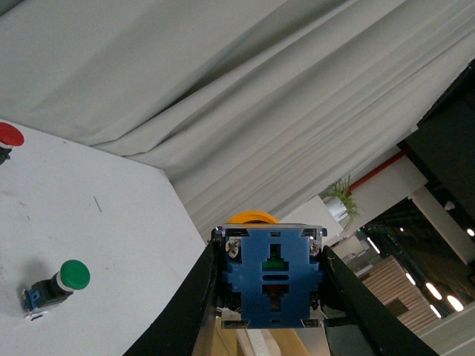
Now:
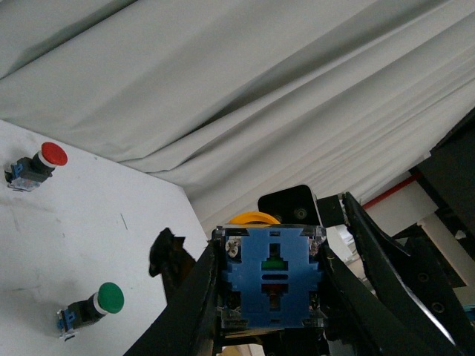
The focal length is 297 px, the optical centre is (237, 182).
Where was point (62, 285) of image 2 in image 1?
[28, 267]
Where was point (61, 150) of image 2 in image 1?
[16, 130]
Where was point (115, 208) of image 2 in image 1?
[87, 191]
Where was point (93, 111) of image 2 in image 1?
[52, 91]
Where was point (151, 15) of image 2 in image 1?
out of view
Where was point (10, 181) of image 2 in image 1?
out of view
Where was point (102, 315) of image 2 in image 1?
[67, 293]
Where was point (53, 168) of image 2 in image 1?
[9, 149]
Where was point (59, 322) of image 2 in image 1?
[24, 303]
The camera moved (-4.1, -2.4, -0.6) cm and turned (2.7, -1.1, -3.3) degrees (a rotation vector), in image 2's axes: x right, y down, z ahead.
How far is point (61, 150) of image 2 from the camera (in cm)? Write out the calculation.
Match in image 1: (16, 130)
Lens distortion: small
Without the rotation = (16, 130) rotated by (-2.7, 1.1, 3.3) degrees = (29, 133)
Disparity in x = 29 - 61 = -32 px
Pixels from centre = 29 - 237 = -208 px
Depth = (focal length * move right - pixels from centre * move ahead) / disparity = (297 * (-4.1) - (-208) * (-0.6)) / (-32) = (-1217.7 - 124.8) / (-32) = -1342.5 / (-32) = 42.0 cm
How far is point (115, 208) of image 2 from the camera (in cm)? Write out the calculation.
Match in image 1: (87, 191)
Lens distortion: small
Without the rotation = (87, 191) rotated by (-2.7, 1.1, 3.3) degrees = (93, 196)
Disparity in x = 93 - 115 = -22 px
Pixels from centre = 93 - 237 = -144 px
Depth = (focal length * move right - pixels from centre * move ahead) / disparity = (297 * (-4.1) - (-144) * (-0.6)) / (-22) = (-1217.7 - 86.4) / (-22) = -1304.1 / (-22) = 59.3 cm
